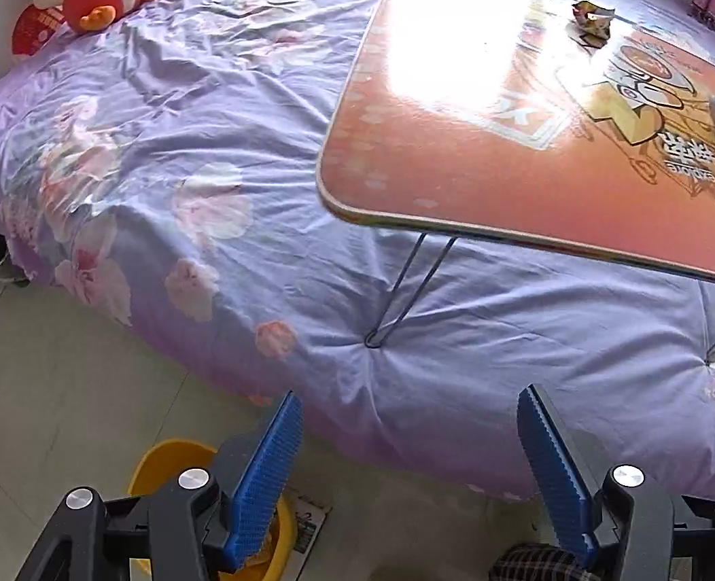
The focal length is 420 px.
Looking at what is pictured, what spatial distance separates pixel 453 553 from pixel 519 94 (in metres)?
0.82

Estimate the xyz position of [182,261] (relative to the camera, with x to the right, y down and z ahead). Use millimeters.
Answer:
(-201, -32, 447)

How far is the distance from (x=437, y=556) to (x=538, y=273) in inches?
24.44

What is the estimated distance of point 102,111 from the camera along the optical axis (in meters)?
0.59

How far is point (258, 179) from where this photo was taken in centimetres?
51.2

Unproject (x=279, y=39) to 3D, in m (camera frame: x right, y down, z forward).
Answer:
(-0.170, -0.497, 0.718)

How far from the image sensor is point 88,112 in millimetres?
581

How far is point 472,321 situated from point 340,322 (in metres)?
0.14

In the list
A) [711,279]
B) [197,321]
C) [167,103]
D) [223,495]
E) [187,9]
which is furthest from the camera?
[187,9]

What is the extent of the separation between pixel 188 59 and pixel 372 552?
101.1 centimetres

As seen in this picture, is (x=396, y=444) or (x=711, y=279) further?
(x=396, y=444)

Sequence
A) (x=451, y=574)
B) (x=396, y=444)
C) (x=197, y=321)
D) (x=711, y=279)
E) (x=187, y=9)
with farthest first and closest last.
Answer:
(x=187, y=9) → (x=451, y=574) → (x=197, y=321) → (x=396, y=444) → (x=711, y=279)

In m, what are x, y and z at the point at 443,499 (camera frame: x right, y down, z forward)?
(0.166, 0.431, 0.766)

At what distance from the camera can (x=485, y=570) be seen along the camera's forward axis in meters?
0.69

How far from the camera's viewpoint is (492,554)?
2.320ft

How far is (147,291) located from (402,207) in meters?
0.40

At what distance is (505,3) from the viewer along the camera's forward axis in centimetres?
33.7

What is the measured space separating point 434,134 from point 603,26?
0.914 ft

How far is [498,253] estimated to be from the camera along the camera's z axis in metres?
0.47

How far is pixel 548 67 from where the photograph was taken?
0.27m

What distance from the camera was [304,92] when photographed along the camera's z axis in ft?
2.03

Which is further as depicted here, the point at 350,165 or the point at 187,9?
the point at 187,9

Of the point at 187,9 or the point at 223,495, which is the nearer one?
the point at 223,495
